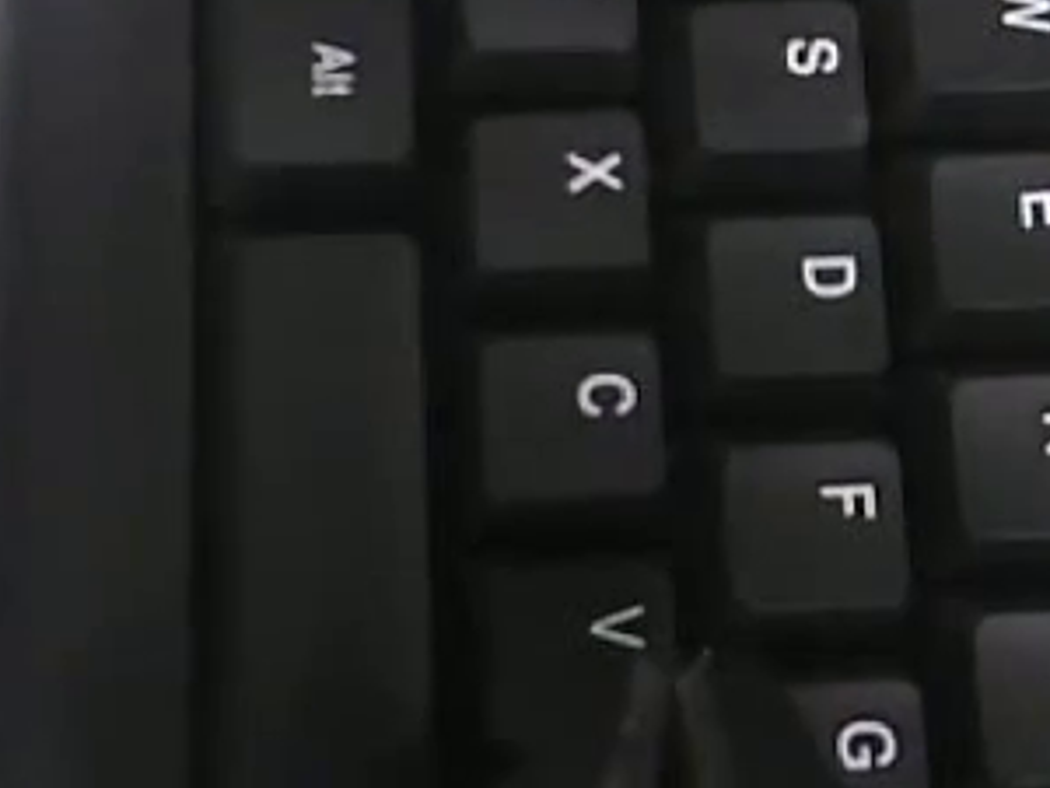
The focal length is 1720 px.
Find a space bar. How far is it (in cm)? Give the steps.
Position in the image: (316, 467)
Endpoints: (207, 636), (427, 638)
Size in pixels = sqrt((427 - 207)^2 + (638 - 636)^2) = 220 px
Real size: about 1.7 cm
Distance from the camera = focal length * real size / size in pixels = 1720 * 1.7 / 220 = 13.3 cm
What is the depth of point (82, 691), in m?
0.14
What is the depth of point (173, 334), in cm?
14.0
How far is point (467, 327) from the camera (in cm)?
14.0
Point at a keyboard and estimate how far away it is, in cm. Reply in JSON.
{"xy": [908, 159], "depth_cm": 14.5}
